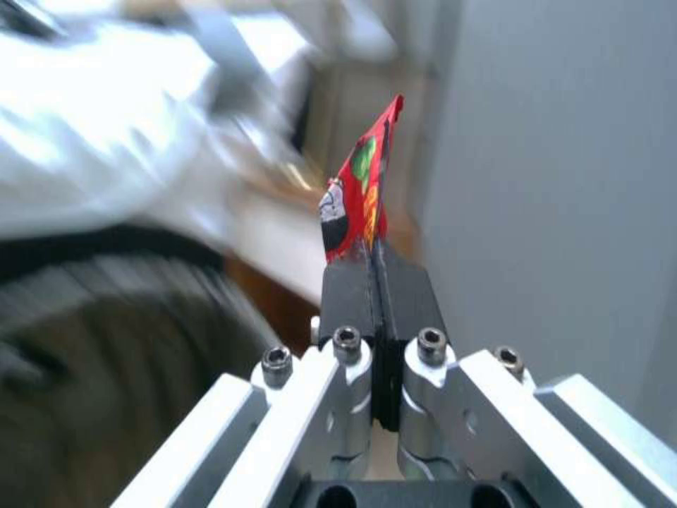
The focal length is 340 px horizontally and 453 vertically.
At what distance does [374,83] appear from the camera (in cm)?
80.8

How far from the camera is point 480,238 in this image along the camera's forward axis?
612mm

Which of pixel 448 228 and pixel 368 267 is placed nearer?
pixel 368 267

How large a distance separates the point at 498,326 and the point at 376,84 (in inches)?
20.45

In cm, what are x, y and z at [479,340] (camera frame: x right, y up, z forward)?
(18.6, -8.6, 45.1)

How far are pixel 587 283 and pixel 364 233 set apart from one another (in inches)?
23.15

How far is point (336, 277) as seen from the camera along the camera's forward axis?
0.385ft

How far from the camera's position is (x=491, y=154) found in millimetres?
787

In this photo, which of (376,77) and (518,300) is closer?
(518,300)

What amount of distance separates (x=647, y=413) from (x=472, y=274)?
24.0cm

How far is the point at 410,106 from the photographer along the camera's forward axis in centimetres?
82.5

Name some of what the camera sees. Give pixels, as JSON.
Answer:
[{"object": "red snack packet", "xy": [360, 190]}]

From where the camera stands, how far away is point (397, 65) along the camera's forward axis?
78.2 cm

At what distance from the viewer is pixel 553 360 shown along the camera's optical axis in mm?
443

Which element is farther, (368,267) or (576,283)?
(576,283)

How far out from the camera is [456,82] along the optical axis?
30.15 inches

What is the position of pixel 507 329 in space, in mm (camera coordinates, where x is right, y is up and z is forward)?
(233, -79, 469)

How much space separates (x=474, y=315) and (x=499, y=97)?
47.8 cm
